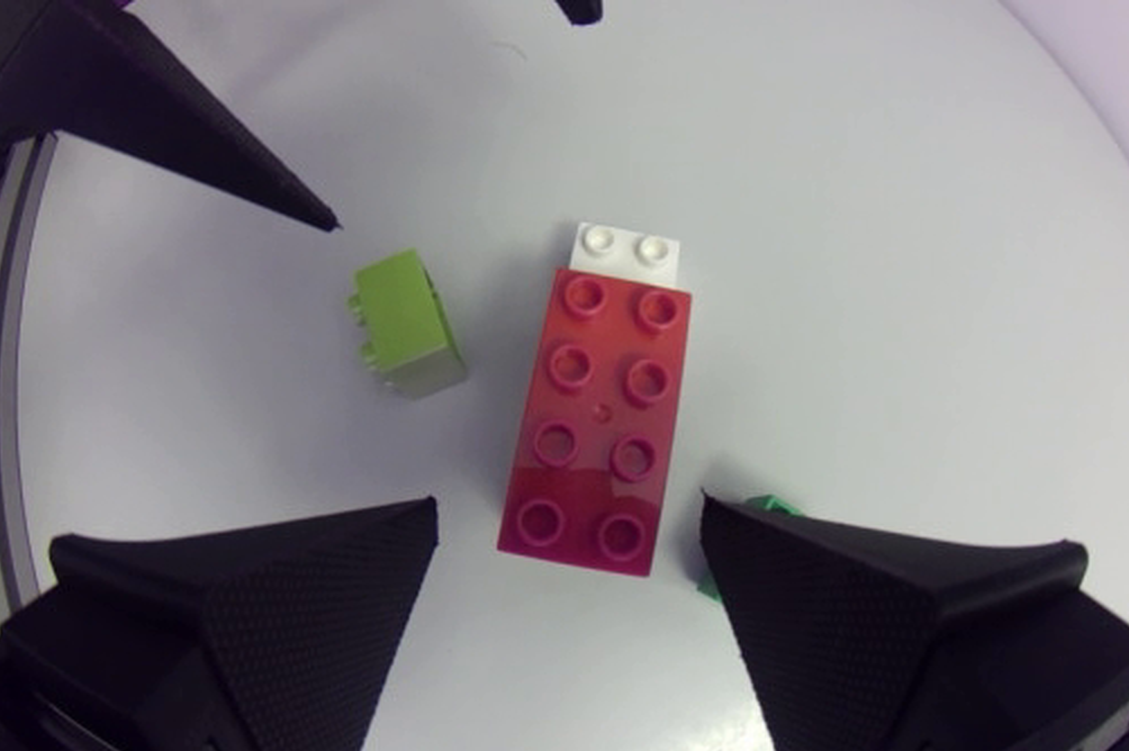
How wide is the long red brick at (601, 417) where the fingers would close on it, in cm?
around 3.3 cm

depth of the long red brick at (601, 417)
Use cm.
around 11.2 cm

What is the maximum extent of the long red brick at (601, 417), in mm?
around 64 mm

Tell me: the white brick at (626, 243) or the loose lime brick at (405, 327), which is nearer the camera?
the loose lime brick

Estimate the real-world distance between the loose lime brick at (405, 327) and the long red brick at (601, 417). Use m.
around 0.056 m

